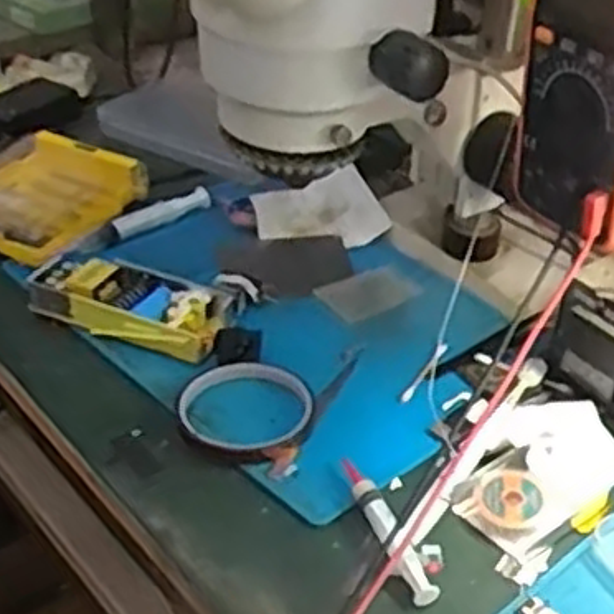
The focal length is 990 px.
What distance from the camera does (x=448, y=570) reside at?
536 millimetres

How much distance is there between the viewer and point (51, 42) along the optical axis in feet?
3.506

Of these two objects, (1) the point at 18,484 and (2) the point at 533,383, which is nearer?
(2) the point at 533,383

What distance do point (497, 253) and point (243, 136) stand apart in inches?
10.24

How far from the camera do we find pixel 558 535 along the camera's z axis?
54.9 cm

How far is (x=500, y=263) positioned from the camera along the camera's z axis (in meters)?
0.773

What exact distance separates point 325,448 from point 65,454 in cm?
15.8

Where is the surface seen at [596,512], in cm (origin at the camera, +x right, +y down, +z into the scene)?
(17.2, 12.1, 56.2)

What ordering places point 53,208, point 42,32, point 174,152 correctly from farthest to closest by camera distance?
point 42,32 > point 174,152 > point 53,208

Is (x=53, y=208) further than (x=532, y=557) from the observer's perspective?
Yes

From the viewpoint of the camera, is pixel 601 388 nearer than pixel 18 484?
Yes

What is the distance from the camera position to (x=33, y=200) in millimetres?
807

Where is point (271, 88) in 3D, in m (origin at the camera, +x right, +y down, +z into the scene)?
(-0.018, -0.119, 0.577)

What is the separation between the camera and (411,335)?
0.700 meters

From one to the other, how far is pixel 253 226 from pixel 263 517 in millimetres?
311

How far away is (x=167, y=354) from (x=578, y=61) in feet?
1.048

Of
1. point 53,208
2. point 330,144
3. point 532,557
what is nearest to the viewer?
point 532,557

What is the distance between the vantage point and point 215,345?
0.667m

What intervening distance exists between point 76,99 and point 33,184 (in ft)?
0.509

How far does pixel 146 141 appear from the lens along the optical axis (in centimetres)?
95.2

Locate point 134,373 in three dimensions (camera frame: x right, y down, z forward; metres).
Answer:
(-0.114, 0.046, 0.674)

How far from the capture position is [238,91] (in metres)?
0.589

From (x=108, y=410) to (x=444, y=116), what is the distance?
0.940ft
